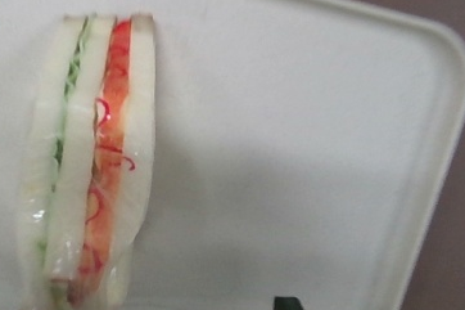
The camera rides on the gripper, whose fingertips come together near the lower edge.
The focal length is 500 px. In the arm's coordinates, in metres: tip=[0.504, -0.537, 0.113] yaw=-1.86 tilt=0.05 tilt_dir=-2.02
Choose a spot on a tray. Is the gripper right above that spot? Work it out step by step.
Tray: pixel (312, 108)
Where the gripper would land: (133, 268)
Offset right in the picture ≈ 0.096 m
Offset up in the picture ≈ 0.052 m
Picture right, in the arm's axes = (cos(yaw), sin(yaw)) = (cos(-1.86), sin(-1.86)) = (-0.285, -0.958)
Picture up, in the arm's axes = (-sin(yaw), cos(yaw)) = (0.958, -0.285)
Move = offset right × picture right + offset up × picture up = 0.096 × (-0.285, -0.958) + 0.052 × (0.958, -0.285) = (0.022, -0.107) m
Goal = tip + move = (0.504, -0.537) + (0.022, -0.107) = (0.526, -0.644) m
Length of the move = √(0.022² + (-0.107)²) = 0.109 m
Lined up (within 0.02 m)? 0.109 ≥ 0.02, so no
